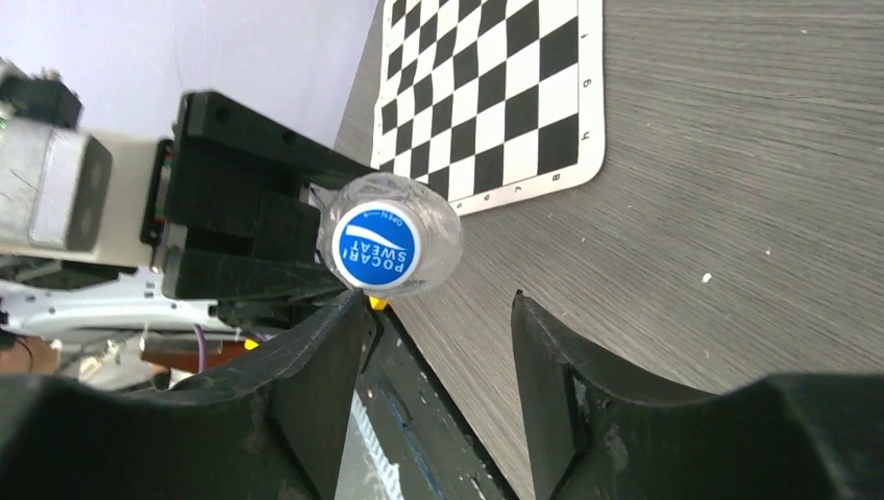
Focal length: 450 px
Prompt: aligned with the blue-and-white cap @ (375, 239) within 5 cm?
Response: Yes

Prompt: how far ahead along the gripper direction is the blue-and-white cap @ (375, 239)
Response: About 1.3 cm

